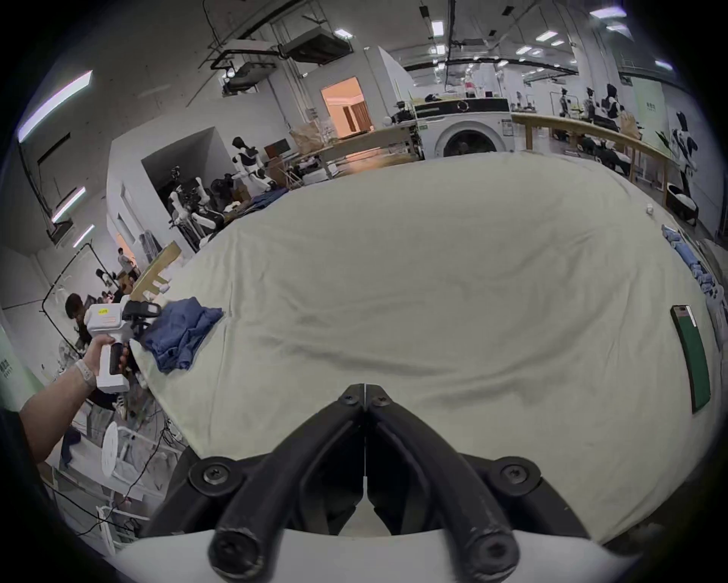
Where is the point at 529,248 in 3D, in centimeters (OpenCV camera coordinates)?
(24.2, -6.3, 25.0)

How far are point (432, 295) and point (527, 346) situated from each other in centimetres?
12.5

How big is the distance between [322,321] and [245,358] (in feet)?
0.414

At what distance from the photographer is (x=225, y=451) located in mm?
165

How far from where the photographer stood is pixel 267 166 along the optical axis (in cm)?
412.8

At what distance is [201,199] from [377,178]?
3.062 m

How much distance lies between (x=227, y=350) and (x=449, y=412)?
315 mm

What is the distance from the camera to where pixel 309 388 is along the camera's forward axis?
0.676 feet

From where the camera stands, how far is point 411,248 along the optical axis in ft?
1.096

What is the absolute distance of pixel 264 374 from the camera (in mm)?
236

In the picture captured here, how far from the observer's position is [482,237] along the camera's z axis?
30.1 centimetres

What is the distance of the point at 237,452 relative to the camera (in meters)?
0.164

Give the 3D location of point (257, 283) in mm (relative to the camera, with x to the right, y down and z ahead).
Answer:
(-218, -17, 408)

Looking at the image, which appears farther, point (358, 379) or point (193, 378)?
point (193, 378)

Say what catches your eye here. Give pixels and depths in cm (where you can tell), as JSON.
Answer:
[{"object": "shirt", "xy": [180, 334], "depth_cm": 30.7}, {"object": "dark phone", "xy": [694, 358]}]

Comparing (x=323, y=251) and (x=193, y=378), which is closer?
(x=193, y=378)

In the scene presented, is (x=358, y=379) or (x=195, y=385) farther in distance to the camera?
(x=195, y=385)

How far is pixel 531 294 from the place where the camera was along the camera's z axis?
0.662 ft
